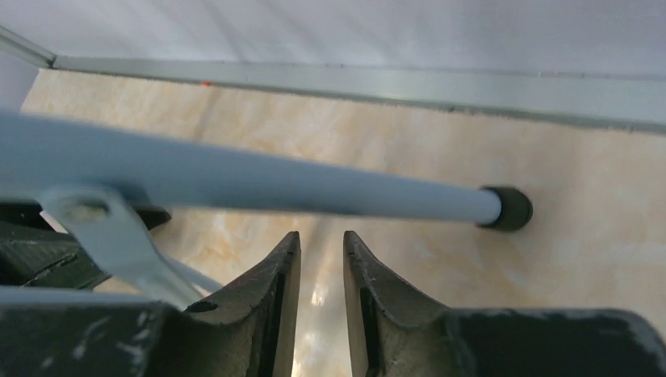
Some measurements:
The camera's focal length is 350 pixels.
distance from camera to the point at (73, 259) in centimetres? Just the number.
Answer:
21.2
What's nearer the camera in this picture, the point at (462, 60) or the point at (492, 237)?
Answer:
point at (492, 237)
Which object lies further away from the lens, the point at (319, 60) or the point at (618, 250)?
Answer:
point at (319, 60)
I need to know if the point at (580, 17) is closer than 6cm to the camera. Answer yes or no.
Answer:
no
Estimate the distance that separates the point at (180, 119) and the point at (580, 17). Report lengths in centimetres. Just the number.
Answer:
29.4
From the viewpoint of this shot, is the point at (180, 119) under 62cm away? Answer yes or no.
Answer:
yes
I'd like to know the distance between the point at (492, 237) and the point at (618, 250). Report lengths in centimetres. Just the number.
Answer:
4.5
